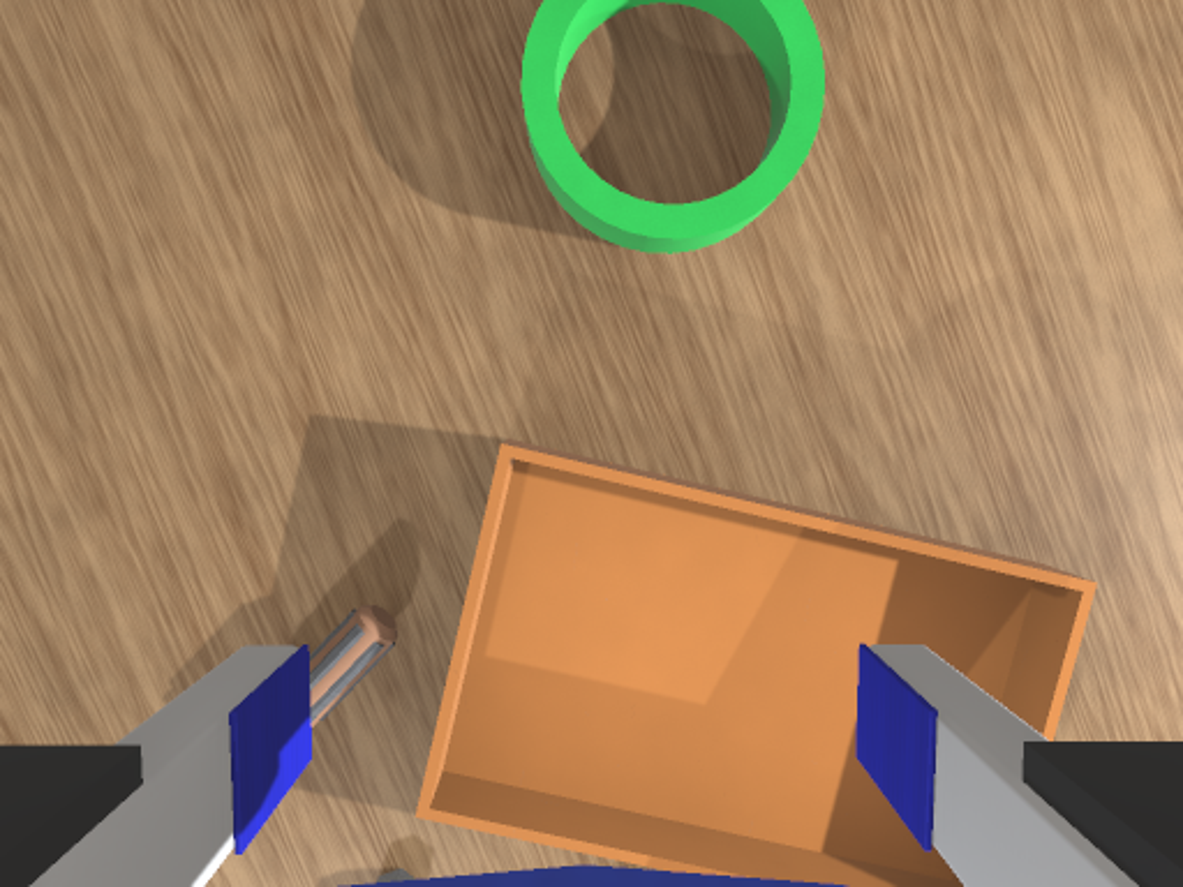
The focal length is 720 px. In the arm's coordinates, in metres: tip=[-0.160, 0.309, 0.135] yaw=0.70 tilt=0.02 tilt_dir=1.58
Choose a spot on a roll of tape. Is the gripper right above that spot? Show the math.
Roll of tape: at (668, 225)
Where the gripper would land: (579, 543)
Gap right in the picture ≈ 0.029 m
Gap up in the picture ≈ 0.109 m
Picture right, in the arm's axes = (cos(yaw), sin(yaw)) = (cos(0.70), sin(0.70)) = (0.765, 0.644)
Picture up, in the arm's axes = (-sin(yaw), cos(yaw)) = (-0.644, 0.765)
Move = gap right × picture right + gap up × picture up = 0.029 × (0.765, 0.644) + 0.109 × (-0.644, 0.765) = (-0.048, 0.102) m
New position = tip + move = (-0.160, 0.309) + (-0.048, 0.102) = (-0.208, 0.411) m
Distance to move = √((-0.048)² + 0.102²) = 0.113 m
Lined up (within 0.02 m)? 0.113 ≥ 0.02, so no
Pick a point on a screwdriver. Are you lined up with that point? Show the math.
Screwdriver: at (347, 657)
Where the gripper would land: (579, 543)
Gap right in the picture ≈ -0.081 m
Gap up in the picture ≈ -0.035 m
Picture right, in the arm's axes = (cos(yaw), sin(yaw)) = (cos(0.70), sin(0.70)) = (0.765, 0.644)
Picture up, in the arm's axes = (-sin(yaw), cos(yaw)) = (-0.644, 0.765)
Move = gap right × picture right + gap up × picture up = -0.081 × (0.765, 0.644) + (-0.035) × (-0.644, 0.765) = (-0.039, -0.079) m
New position = tip + move = (-0.160, 0.309) + (-0.039, -0.079) = (-0.199, 0.230) m
Distance to move = √((-0.039)² + (-0.079)²) = 0.088 m
Lined up (within 0.02 m)? 0.088 ≥ 0.02, so no
